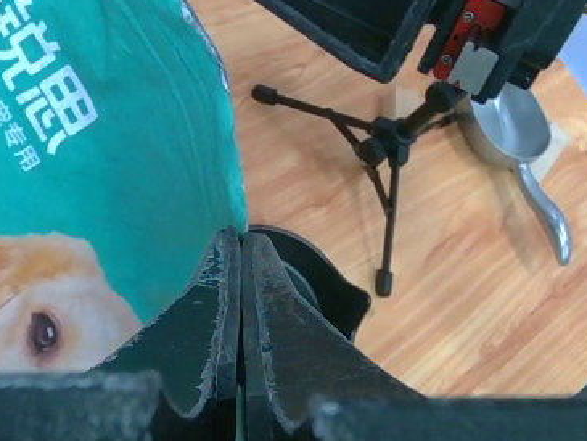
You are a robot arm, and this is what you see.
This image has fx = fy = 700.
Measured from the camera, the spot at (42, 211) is 8.2 inches away.
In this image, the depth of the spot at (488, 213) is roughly 25.3 inches.
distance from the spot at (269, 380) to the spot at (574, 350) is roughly 24.2 inches
